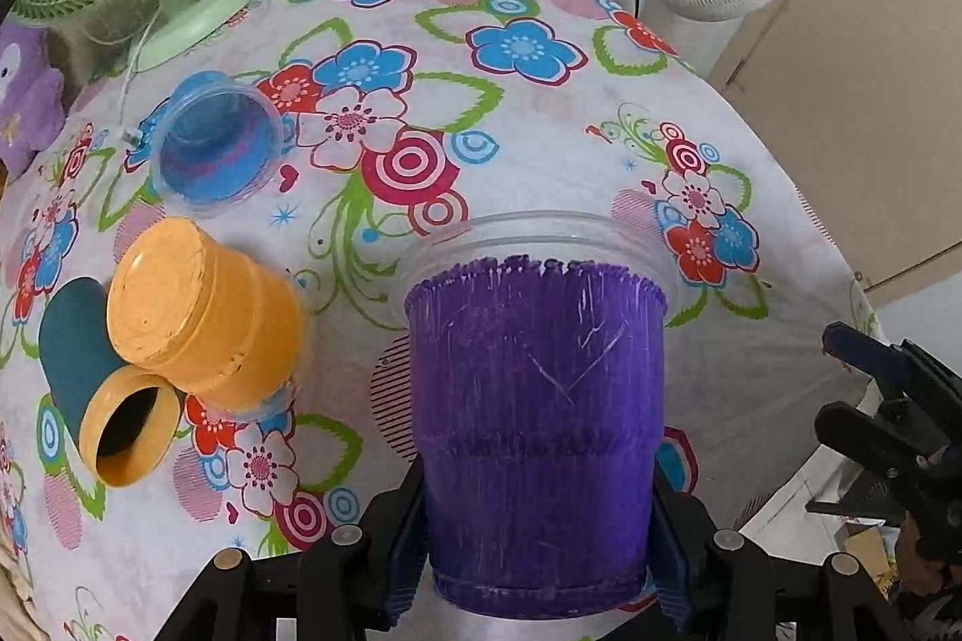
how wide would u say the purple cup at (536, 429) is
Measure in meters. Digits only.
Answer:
0.056
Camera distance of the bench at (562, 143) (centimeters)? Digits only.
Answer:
22.2
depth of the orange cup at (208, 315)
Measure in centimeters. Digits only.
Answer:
10.6
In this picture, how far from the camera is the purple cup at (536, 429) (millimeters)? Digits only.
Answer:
77
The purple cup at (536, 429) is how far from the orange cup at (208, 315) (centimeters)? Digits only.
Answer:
11.3
